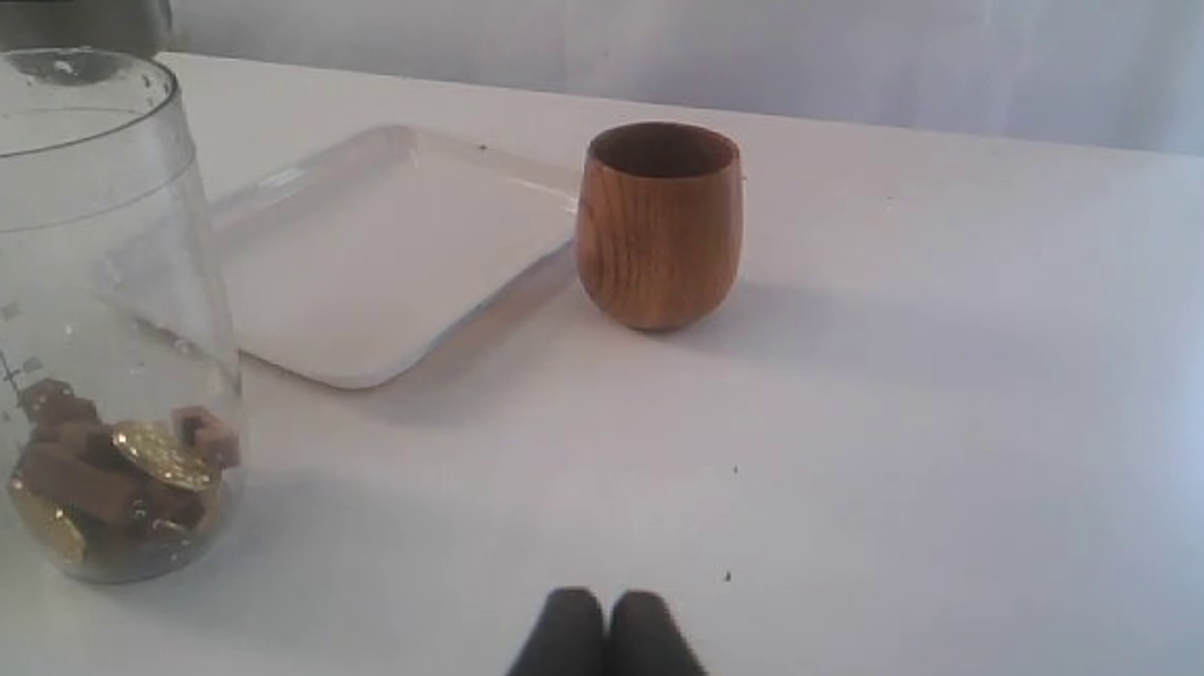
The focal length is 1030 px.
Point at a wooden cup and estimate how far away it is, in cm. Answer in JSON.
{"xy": [658, 227], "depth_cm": 43.4}
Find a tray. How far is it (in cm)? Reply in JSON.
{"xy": [388, 254], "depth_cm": 52.6}
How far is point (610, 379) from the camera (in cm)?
44.3
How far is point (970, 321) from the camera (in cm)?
49.1
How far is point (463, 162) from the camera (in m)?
0.623
